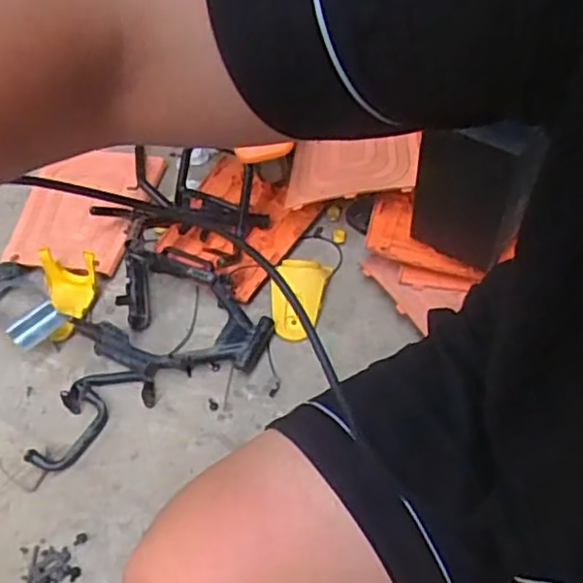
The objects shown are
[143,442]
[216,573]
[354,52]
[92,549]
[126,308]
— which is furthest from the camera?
[126,308]

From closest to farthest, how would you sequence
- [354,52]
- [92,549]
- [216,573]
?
[354,52] < [216,573] < [92,549]

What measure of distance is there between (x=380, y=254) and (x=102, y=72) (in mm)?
962

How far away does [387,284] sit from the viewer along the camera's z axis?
3.830 feet

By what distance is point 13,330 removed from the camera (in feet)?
3.709

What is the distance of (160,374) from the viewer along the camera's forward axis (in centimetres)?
110.8

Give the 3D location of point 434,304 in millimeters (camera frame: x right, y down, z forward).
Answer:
(255, 23, 1150)

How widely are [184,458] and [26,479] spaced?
25.0cm

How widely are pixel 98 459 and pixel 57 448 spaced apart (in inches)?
2.78

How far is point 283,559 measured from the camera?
1.372 feet

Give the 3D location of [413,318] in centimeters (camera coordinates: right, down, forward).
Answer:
(21.7, 4.8, 114.0)

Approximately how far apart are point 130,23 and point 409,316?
0.960m

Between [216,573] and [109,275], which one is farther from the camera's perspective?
[109,275]

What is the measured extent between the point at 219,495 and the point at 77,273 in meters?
0.891

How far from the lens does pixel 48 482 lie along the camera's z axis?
3.314ft

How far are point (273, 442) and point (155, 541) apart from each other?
0.105 meters

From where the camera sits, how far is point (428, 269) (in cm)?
115.4

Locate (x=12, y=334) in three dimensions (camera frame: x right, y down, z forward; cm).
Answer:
(-48.9, 7.5, 113.2)

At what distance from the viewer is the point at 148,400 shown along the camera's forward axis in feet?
3.528

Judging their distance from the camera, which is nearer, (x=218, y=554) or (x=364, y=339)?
(x=218, y=554)

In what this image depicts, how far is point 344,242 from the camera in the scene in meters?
1.270

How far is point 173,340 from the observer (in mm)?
1163
